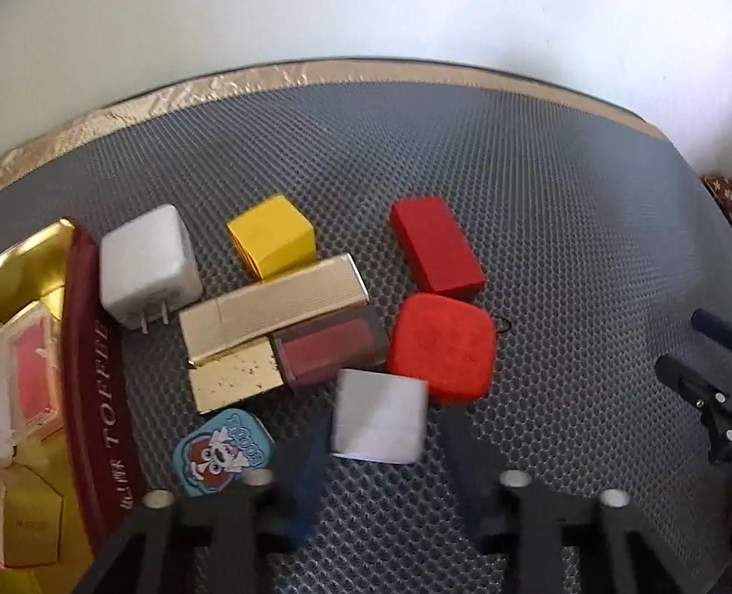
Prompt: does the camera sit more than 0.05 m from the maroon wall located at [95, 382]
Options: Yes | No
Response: Yes

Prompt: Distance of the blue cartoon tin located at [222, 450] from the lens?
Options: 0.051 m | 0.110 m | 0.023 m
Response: 0.110 m

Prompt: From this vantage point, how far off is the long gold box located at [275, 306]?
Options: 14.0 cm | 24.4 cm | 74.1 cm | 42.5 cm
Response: 14.0 cm

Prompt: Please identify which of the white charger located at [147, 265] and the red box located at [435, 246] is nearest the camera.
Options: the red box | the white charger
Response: the white charger

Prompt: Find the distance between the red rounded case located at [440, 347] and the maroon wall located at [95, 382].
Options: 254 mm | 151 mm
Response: 151 mm

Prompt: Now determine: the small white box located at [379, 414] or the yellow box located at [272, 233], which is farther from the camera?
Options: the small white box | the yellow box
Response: the yellow box

